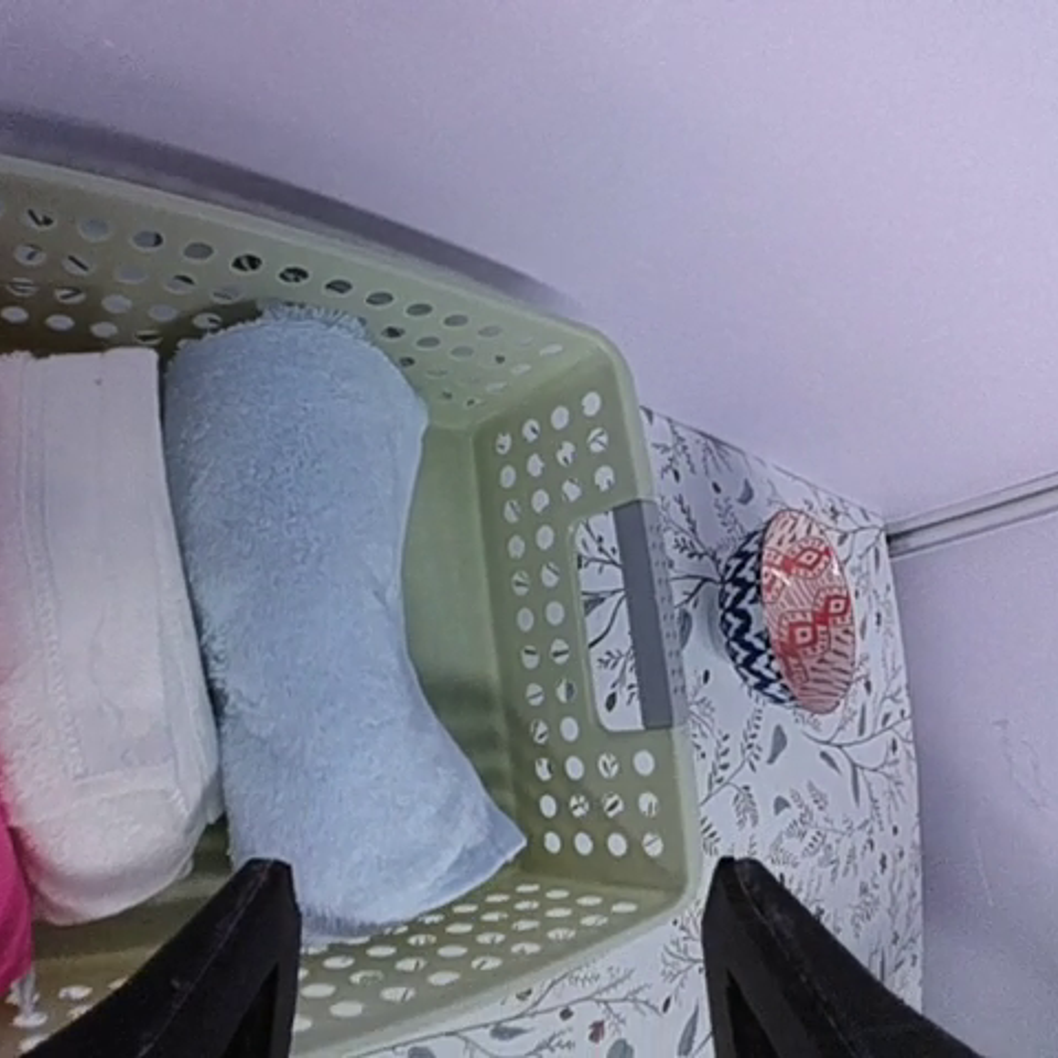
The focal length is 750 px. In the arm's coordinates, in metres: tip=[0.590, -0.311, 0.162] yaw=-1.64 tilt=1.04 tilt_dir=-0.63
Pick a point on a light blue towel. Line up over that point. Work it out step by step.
Light blue towel: at (294, 428)
Where the gripper would land: (207, 840)
Offset right in the image ≈ 0.005 m
Offset up in the image ≈ 0.111 m
Image right, in the arm's axes = (cos(yaw), sin(yaw)) = (cos(-1.64), sin(-1.64)) = (-0.069, -0.998)
Image up, in the arm's axes = (-sin(yaw), cos(yaw)) = (0.998, -0.069)
Move = offset right × image right + offset up × image up = 0.005 × (-0.069, -0.998) + 0.111 × (0.998, -0.069) = (0.110, -0.013) m
New position = tip + move = (0.590, -0.311) + (0.110, -0.013) = (0.700, -0.324) m
Distance to move = √(0.110² + (-0.013)²) = 0.111 m
Lined up before moving (within 0.02 m)? 0.111 ≥ 0.02, so no
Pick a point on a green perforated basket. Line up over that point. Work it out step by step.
Green perforated basket: at (543, 644)
Where the gripper would land: (207, 840)
Offset right in the image ≈ 0.130 m
Offset up in the image ≈ 0.074 m
Image right, in the arm's axes = (cos(yaw), sin(yaw)) = (cos(-1.64), sin(-1.64)) = (-0.069, -0.998)
Image up, in the arm's axes = (-sin(yaw), cos(yaw)) = (0.998, -0.069)
Move = offset right × image right + offset up × image up = 0.130 × (-0.069, -0.998) + 0.074 × (0.998, -0.069) = (0.065, -0.135) m
New position = tip + move = (0.590, -0.311) + (0.065, -0.135) = (0.655, -0.446) m
Distance to move = √(0.065² + (-0.135)²) = 0.150 m
Lined up before moving (within 0.02 m)? 0.150 ≥ 0.02, so no
